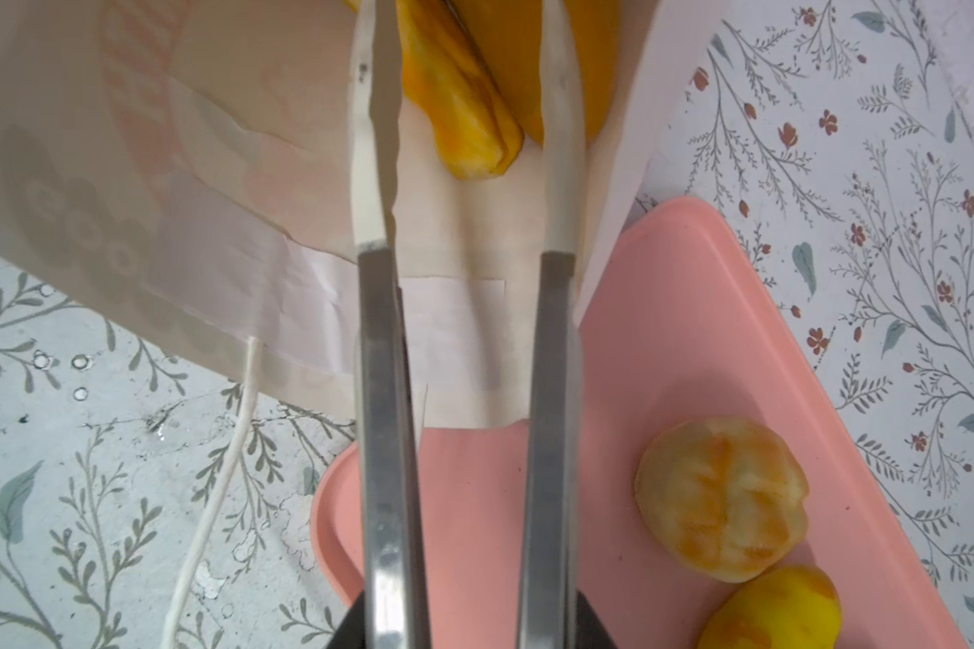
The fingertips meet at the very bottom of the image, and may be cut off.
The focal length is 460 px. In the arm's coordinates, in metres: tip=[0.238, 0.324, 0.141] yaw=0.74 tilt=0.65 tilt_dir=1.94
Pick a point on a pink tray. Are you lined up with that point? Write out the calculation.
Pink tray: at (690, 349)
Spot straight below the gripper: (468, 616)
Error right in the image ~ 0.164 m
Error up in the image ~ 0.074 m
Image right, in the arm's axes = (cos(yaw), sin(yaw)) = (cos(0.74), sin(0.74)) = (0.738, 0.674)
Image up, in the arm's axes = (-sin(yaw), cos(yaw)) = (-0.674, 0.738)
Move = error right * image right + error up * image up = 0.164 * (0.738, 0.674) + 0.074 * (-0.674, 0.738) = (0.071, 0.165) m
Target = tip + move = (0.238, 0.324) + (0.071, 0.165) = (0.309, 0.489) m
Distance to move = sqrt(0.071**2 + 0.165**2) = 0.180 m
Lined up (within 0.02 m)? 0.180 >= 0.02, so no
